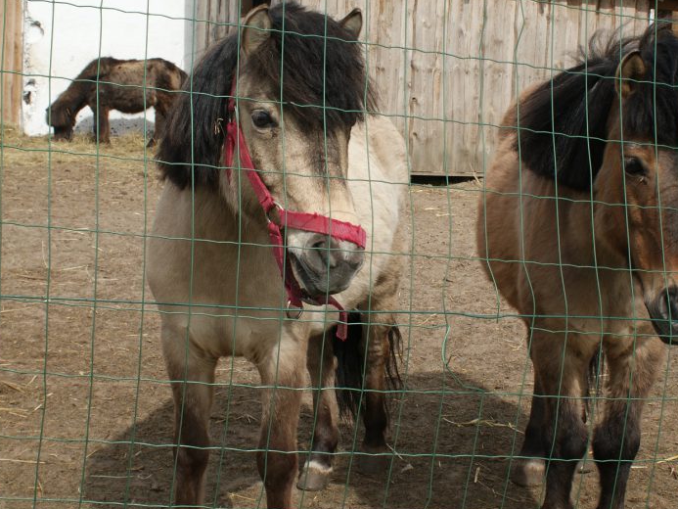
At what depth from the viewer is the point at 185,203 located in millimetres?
3146

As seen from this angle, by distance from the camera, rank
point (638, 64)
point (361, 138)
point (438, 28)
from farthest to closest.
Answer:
point (438, 28) > point (361, 138) > point (638, 64)

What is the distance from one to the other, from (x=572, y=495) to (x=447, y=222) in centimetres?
506

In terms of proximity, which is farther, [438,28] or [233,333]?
[438,28]

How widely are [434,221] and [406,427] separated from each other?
4282 mm

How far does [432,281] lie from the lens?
7.01 metres

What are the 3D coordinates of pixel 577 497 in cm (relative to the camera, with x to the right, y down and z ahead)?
(102, 104, 374)

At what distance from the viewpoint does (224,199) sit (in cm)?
300

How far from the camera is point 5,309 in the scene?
5969 millimetres

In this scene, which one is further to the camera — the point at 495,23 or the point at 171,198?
the point at 495,23

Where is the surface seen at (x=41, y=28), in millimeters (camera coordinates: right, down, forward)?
(-4351, -3314, 13220)

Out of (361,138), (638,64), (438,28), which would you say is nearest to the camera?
(638,64)

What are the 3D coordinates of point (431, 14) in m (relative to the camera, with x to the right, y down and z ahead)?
(1.15, -2.97, 10.78)

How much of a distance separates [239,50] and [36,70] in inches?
460

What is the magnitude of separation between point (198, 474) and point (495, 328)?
3.23 metres

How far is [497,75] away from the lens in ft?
35.8

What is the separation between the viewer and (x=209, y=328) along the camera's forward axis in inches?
122

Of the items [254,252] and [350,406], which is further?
[350,406]

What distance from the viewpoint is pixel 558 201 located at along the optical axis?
3.41 m

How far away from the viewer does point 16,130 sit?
1320 cm

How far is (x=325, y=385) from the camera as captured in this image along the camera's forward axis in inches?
172

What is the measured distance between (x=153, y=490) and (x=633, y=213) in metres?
2.37

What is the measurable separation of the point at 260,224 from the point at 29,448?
6.46 feet
